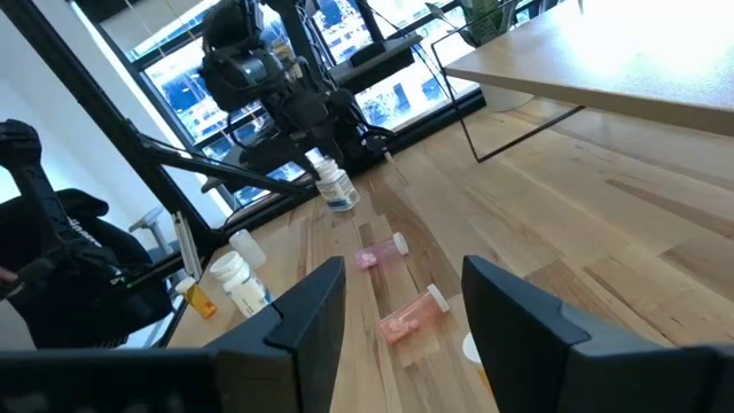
Input: Quick one: is the small white bottle at (340, 194) under 0.02 m wide?
(1) Yes
(2) No
Output: 2
Input: The small white bottle at (340, 194) length?
(1) 0.087 m
(2) 0.062 m
Output: 1
Input: Compute the depth of the small white bottle at (340, 194) in camera coordinates.
(1) 1.104 m
(2) 2.092 m
(3) 0.583 m
Output: 3
Input: What's the depth of the round white cap at (434, 291) in this frame?
(1) 0.086 m
(2) 0.170 m
(3) 0.337 m
Output: 3
